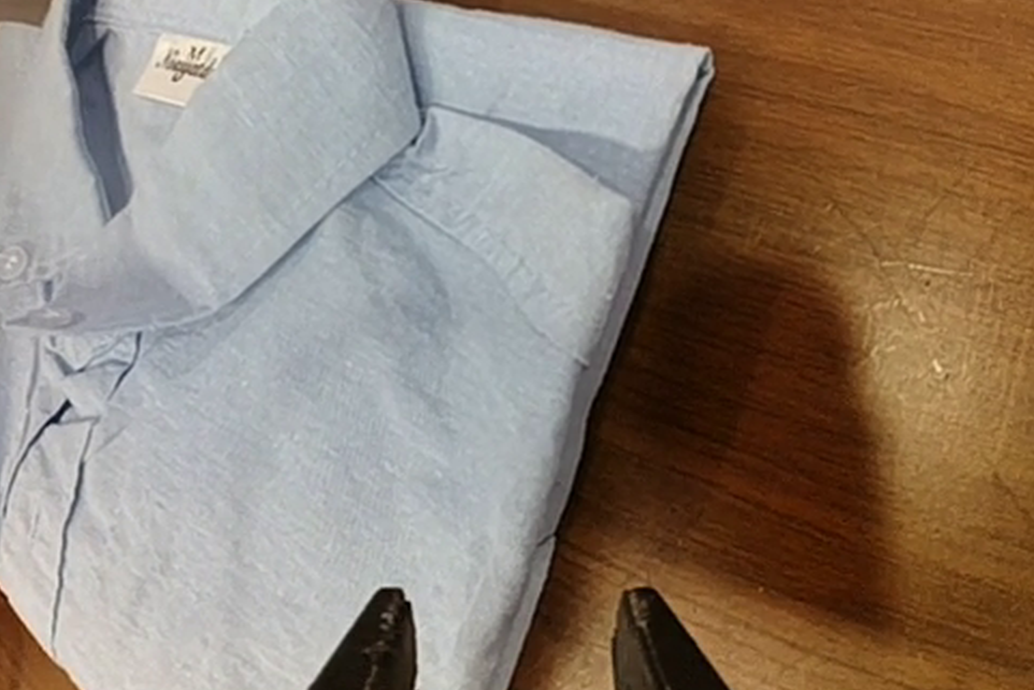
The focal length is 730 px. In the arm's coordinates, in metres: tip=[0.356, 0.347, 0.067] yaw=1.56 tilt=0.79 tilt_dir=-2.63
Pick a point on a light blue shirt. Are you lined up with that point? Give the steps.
Light blue shirt: pixel (274, 317)
Where the gripper would land if it went straight down: (629, 559)
Gap right in the image ≈ -0.073 m
Gap up in the image ≈ 0.053 m
Image right, in the arm's axes = (cos(yaw), sin(yaw)) = (cos(1.56), sin(1.56)) = (0.011, 1.000)
Image up, in the arm's axes = (-sin(yaw), cos(yaw)) = (-1.000, 0.011)
Move = gap right × image right + gap up × image up = -0.073 × (0.011, 1.000) + 0.053 × (-1.000, 0.011) = (-0.054, -0.072) m
Target = tip + move = (0.356, 0.347) + (-0.054, -0.072) = (0.302, 0.275) m
Length of the move = √((-0.054)² + (-0.072)²) = 0.090 m
Lined up (within 0.02 m)? 0.090 ≥ 0.02, so no
